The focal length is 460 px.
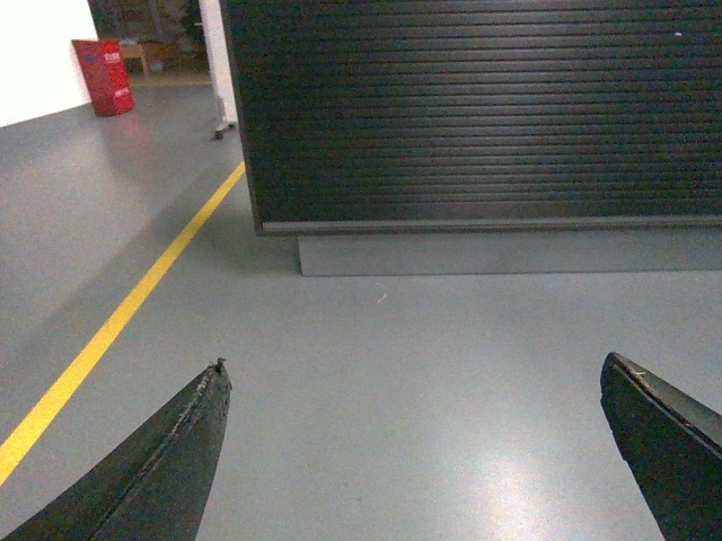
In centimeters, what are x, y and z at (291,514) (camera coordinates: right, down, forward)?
(-11.7, 35.3, 66.9)

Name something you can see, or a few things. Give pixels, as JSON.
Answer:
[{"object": "grey floor", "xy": [429, 338]}]

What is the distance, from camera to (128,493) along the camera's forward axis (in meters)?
0.066

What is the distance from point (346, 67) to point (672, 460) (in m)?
1.006

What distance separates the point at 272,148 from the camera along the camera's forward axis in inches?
41.32

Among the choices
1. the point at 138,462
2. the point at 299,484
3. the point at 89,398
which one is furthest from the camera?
the point at 89,398

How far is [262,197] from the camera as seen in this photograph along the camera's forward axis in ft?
3.656

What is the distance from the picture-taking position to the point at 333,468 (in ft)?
2.413

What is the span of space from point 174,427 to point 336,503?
0.684m

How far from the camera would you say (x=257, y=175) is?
1087 mm

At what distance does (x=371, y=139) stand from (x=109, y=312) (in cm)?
78.3

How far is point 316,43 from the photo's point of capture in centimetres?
93.6

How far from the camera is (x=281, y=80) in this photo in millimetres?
975

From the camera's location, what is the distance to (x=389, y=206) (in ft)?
3.610

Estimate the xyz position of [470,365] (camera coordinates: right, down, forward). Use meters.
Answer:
(0.208, 0.180, 0.934)

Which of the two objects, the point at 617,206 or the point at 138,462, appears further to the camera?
the point at 617,206

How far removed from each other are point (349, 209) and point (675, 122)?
29.59 inches

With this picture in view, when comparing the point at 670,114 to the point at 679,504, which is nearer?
the point at 679,504
